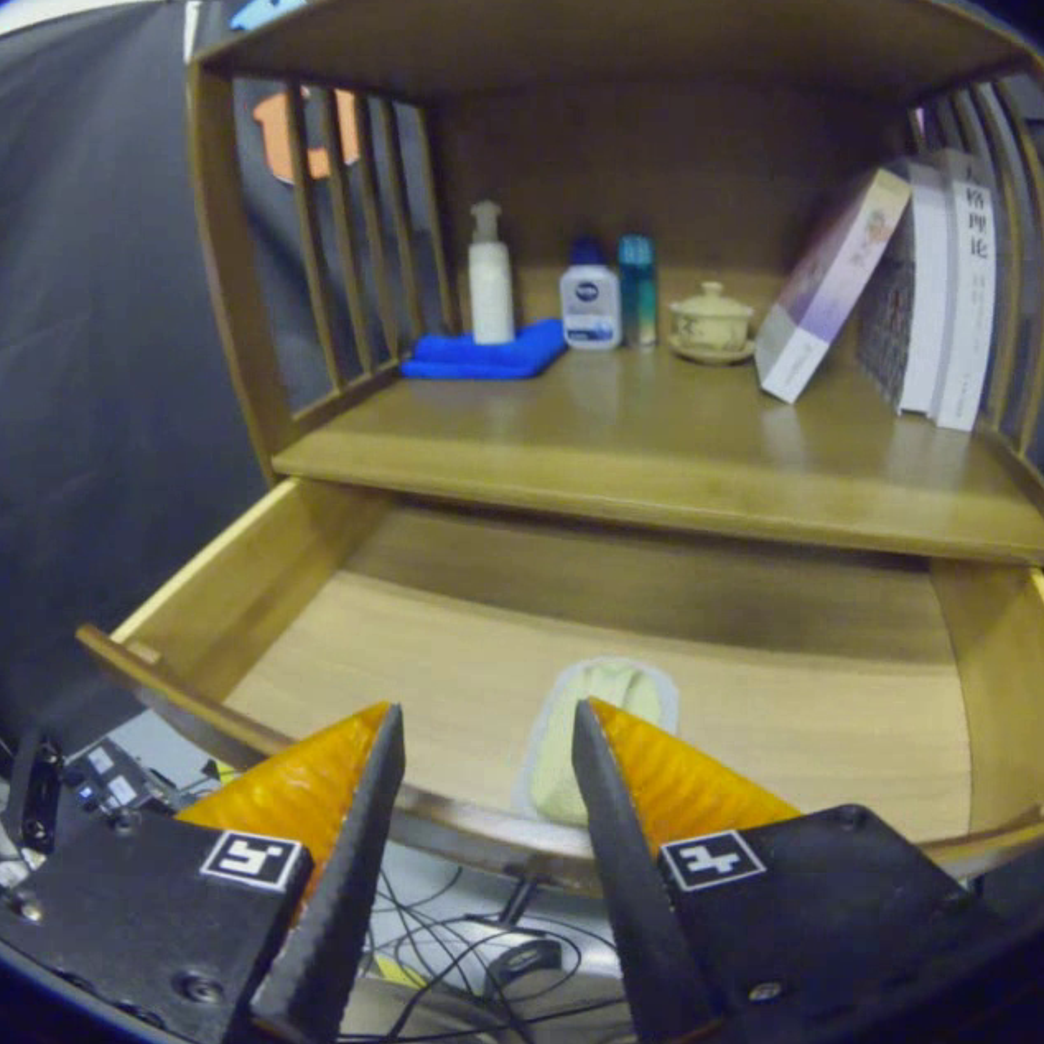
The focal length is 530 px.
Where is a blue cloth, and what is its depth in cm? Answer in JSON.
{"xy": [443, 356], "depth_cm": 49.5}
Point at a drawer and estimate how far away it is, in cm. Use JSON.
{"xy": [875, 674], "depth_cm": 26.1}
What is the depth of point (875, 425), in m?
0.327
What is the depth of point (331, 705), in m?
0.304
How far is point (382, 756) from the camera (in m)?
0.111
